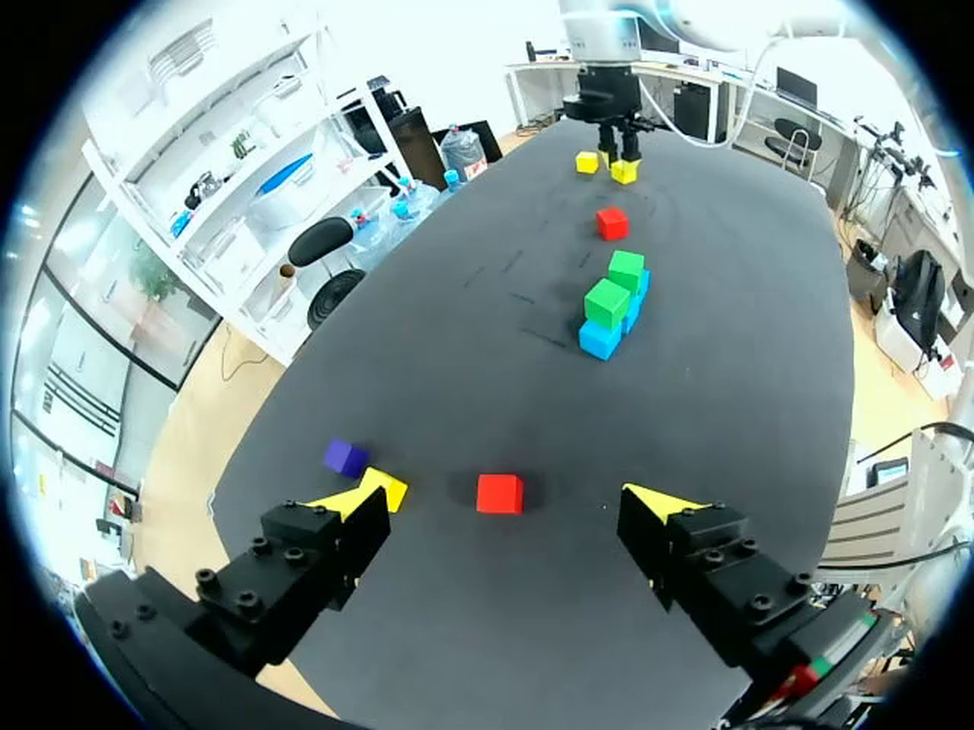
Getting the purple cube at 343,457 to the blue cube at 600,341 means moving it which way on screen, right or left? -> Right.
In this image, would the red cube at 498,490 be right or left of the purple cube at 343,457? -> Right.
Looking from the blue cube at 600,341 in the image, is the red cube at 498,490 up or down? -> Down.
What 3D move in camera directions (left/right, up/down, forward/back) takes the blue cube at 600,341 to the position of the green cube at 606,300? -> Right 0.0 inches, then up 1.3 inches, then back 0.7 inches.
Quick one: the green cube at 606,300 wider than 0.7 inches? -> Yes.
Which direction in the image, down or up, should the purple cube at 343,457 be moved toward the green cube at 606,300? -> Up.
